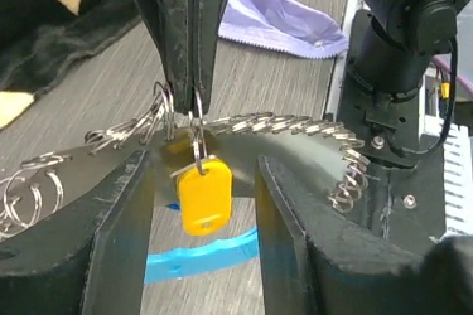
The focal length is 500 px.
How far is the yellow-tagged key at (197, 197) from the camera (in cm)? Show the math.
Real size: about 2.2 cm
Opposite edges: (179, 200), (231, 192)
Size in the image = sqrt((231 - 179)^2 + (200 - 192)^2) = 53 px
Distance = focal length * real size / size in the image = 500 * 2.2 / 53 = 20.8 cm
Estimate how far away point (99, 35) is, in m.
0.47
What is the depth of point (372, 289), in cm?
4.5
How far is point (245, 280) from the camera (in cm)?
33.6
